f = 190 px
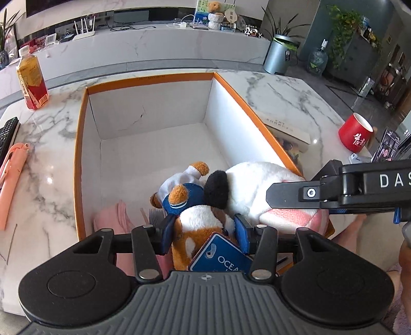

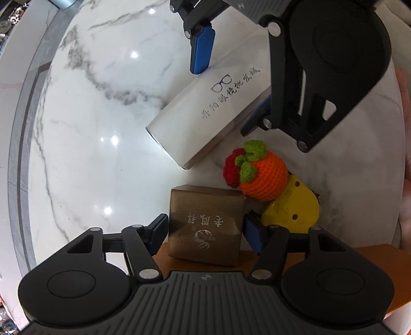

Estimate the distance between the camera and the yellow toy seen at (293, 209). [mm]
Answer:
149 mm
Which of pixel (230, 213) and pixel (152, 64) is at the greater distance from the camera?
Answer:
Pixel (152, 64)
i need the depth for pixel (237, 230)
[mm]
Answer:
130 mm
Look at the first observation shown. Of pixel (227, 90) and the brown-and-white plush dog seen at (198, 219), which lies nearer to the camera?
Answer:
The brown-and-white plush dog seen at (198, 219)
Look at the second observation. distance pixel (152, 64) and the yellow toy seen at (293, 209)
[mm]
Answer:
206 mm
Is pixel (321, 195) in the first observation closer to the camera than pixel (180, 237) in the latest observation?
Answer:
Yes
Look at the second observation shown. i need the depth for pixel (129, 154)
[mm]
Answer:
193 mm
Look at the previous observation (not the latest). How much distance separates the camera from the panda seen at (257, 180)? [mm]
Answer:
150 mm
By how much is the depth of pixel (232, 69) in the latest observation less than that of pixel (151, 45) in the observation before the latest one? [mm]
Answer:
1218 mm
